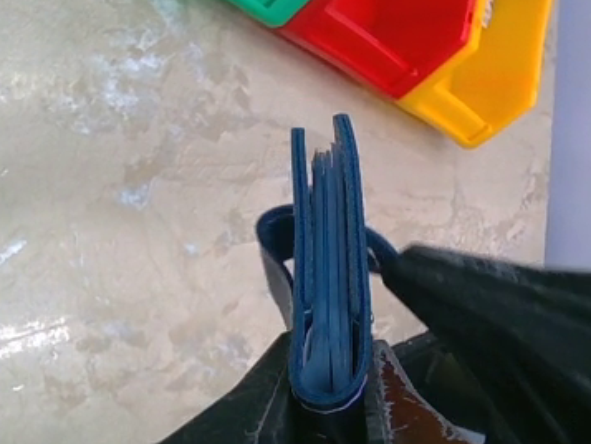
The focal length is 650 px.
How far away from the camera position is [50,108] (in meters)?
0.312

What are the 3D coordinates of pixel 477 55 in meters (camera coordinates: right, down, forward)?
(0.157, -0.143, 0.545)

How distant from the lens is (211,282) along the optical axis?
39.0 centimetres

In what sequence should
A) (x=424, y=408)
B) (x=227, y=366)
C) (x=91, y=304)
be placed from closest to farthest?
(x=424, y=408)
(x=91, y=304)
(x=227, y=366)

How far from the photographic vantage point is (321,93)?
0.444 meters

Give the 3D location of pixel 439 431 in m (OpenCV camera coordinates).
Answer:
(0.020, 0.029, 0.087)

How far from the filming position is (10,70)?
0.977 feet

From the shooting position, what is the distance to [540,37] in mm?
514

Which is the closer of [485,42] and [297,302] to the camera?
[297,302]

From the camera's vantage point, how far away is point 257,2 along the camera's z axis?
35.1 cm

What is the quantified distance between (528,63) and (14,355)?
42.6 centimetres

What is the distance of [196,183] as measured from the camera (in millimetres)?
375

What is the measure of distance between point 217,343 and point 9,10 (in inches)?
8.22

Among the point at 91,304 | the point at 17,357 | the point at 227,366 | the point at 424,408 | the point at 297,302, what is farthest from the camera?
the point at 227,366

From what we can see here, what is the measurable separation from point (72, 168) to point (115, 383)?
11.5 centimetres

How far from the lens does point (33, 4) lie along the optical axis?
30.2 centimetres

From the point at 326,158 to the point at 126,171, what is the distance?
21.8 centimetres

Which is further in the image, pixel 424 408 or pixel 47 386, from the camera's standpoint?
pixel 47 386

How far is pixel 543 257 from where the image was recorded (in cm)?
78.1

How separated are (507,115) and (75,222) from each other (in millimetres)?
352

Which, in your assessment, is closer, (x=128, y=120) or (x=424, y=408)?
(x=424, y=408)

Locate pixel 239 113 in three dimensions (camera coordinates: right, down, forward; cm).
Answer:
(-3.3, -6.4, 39.2)

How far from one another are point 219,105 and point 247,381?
0.948 feet
